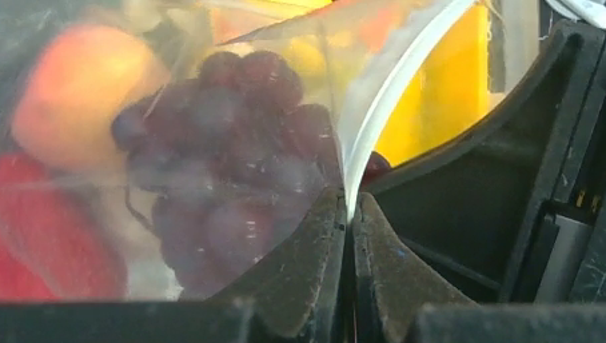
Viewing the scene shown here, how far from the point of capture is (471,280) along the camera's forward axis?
166mm

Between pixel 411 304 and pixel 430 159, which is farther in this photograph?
pixel 430 159

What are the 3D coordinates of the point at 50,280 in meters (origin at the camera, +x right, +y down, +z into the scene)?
(-0.107, 0.046, 0.261)

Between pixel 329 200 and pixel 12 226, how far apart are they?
0.645 ft

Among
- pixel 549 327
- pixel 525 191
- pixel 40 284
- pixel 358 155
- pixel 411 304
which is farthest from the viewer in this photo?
pixel 40 284

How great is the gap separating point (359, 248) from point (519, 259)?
7.1cm

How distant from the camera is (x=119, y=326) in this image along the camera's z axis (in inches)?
1.36

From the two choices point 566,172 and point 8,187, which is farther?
point 8,187

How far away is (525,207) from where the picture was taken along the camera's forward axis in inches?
6.00

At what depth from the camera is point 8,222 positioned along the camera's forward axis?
27.4cm

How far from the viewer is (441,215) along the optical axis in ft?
0.556

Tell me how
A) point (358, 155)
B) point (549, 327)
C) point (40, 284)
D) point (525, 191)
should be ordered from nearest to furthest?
1. point (549, 327)
2. point (358, 155)
3. point (525, 191)
4. point (40, 284)

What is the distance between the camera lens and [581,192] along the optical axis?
0.478ft

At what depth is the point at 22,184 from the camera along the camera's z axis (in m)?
0.274

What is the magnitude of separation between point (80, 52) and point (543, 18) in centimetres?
50.1

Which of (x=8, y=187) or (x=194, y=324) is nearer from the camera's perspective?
(x=194, y=324)

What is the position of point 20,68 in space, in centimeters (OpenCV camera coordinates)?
(-14.3, -5.3, 30.6)

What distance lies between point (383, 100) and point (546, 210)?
0.187ft

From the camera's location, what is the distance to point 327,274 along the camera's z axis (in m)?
0.091

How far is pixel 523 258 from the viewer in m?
0.153

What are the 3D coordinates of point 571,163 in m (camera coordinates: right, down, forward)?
(0.069, -0.002, 0.142)

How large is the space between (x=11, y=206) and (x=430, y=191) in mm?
199
